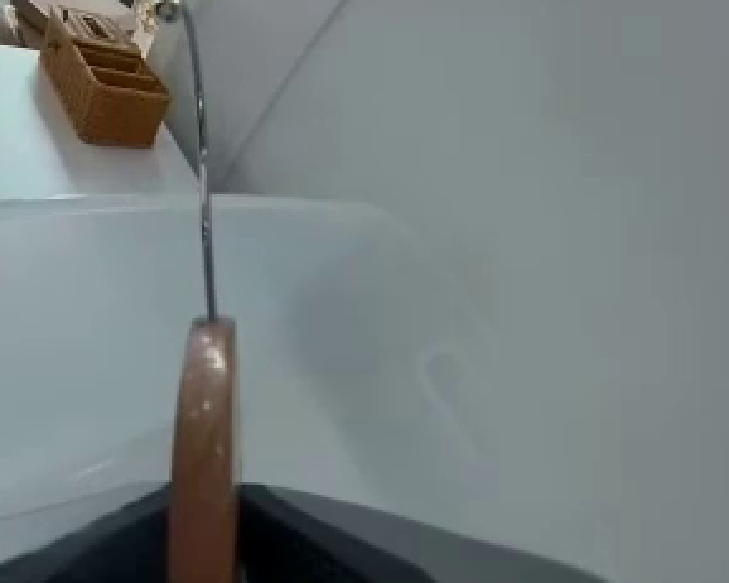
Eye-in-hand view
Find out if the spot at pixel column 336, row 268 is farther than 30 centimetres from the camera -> Yes
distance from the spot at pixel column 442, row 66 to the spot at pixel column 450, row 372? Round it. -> 39 centimetres
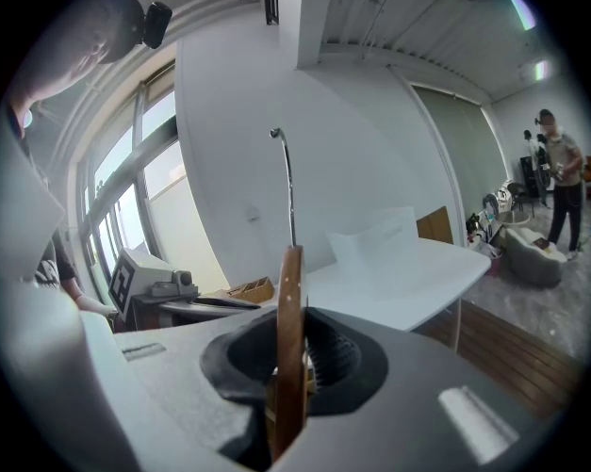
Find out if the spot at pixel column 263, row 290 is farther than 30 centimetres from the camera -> Yes
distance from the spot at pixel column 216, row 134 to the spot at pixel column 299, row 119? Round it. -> 66 centimetres
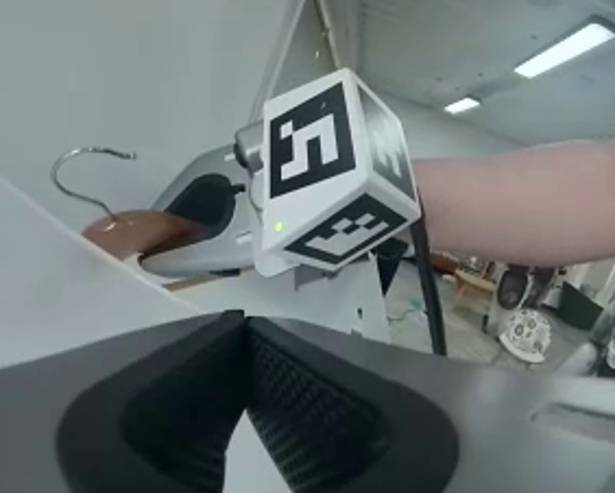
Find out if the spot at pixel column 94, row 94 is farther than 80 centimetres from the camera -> No
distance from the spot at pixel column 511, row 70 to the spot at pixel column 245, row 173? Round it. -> 412 centimetres
